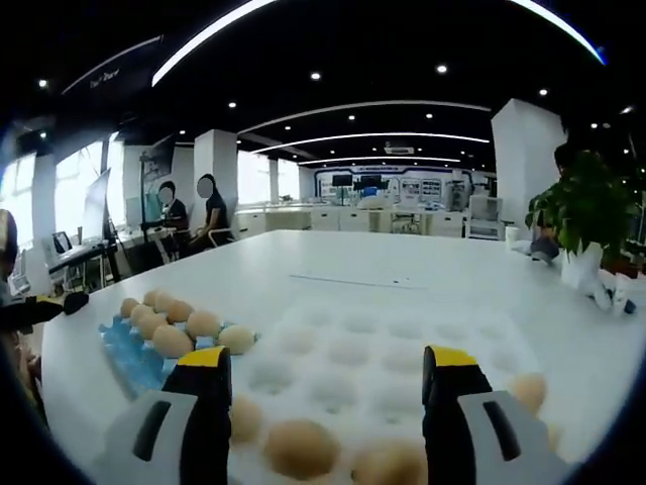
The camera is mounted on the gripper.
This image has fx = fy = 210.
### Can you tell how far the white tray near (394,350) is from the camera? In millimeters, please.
It's 183 mm away.

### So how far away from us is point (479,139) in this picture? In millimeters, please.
The camera is 3900 mm from point (479,139).

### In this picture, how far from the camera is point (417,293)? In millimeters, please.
It's 370 mm away.

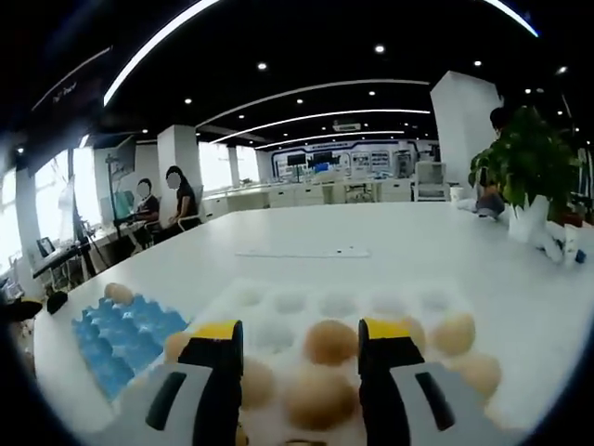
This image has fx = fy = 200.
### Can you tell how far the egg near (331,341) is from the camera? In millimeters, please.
It's 132 mm away.

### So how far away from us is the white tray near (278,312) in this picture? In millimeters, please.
The camera is 192 mm from the white tray near (278,312).

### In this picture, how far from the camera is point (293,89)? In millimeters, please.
It's 3297 mm away.

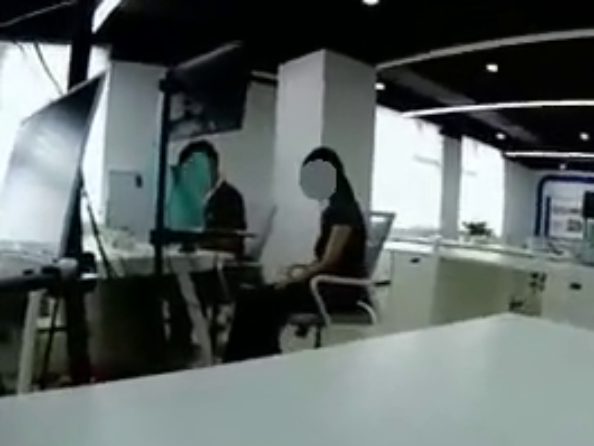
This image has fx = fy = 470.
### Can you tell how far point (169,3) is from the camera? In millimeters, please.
It's 3863 mm away.

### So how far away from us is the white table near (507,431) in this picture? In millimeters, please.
The camera is 380 mm from the white table near (507,431).

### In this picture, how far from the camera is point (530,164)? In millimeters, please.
It's 6295 mm away.

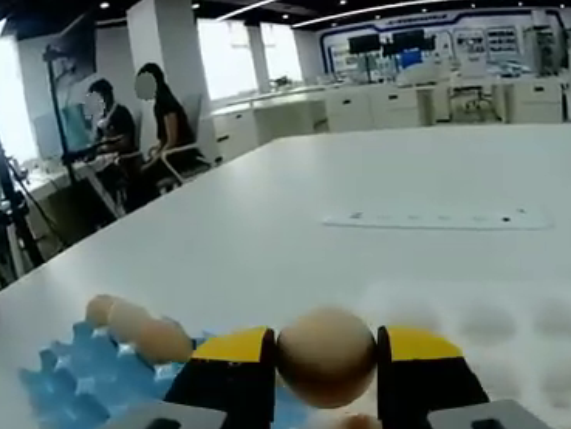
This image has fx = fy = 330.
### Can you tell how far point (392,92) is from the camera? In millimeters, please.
It's 2376 mm away.

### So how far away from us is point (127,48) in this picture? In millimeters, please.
The camera is 4526 mm from point (127,48).

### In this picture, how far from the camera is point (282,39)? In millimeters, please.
It's 5587 mm away.

